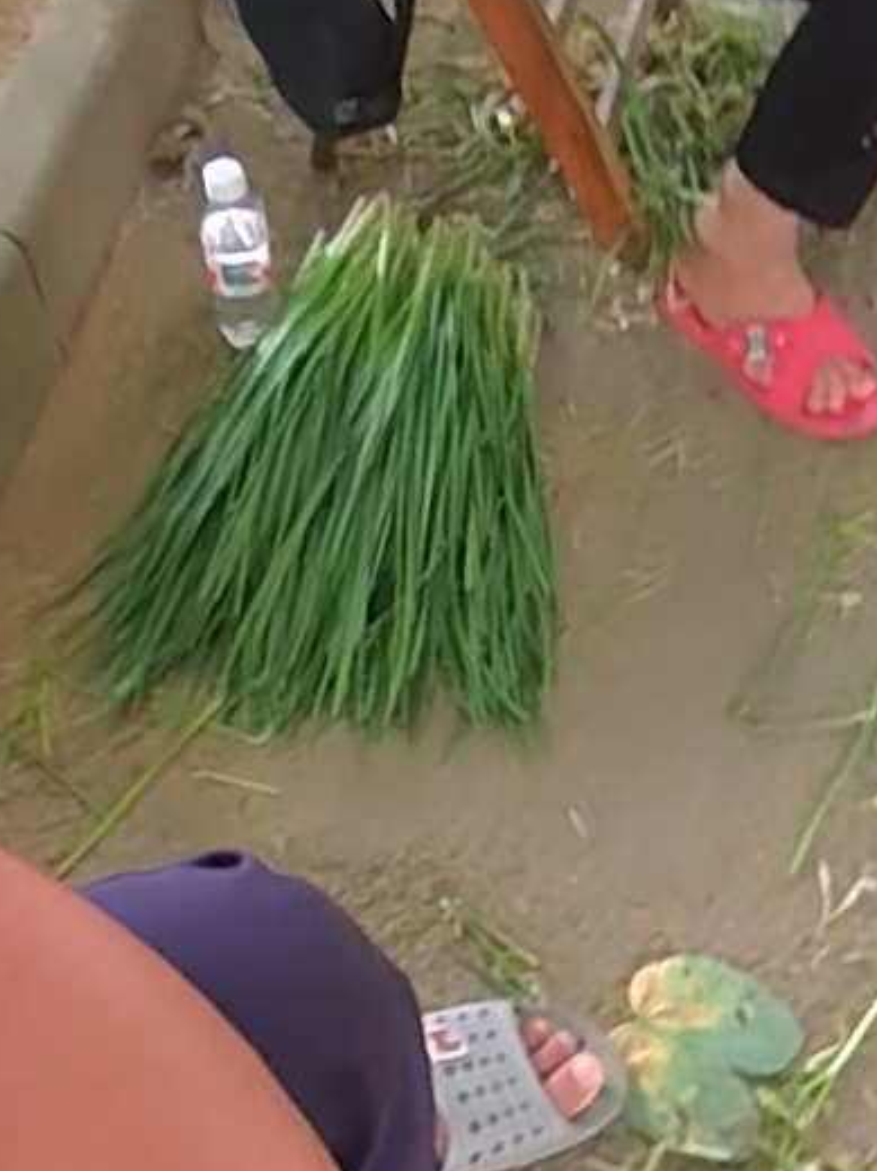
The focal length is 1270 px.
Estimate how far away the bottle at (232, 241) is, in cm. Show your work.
Edge pixels: (218, 155), (255, 343)
True size ≈ 16.5 cm
Size in the image = sqrt((255 - 218)^2 + (343 - 155)^2) = 192 px
Distance = focal length * true size / size in the image = 1270 * 16.5 / 192 = 109.1 cm
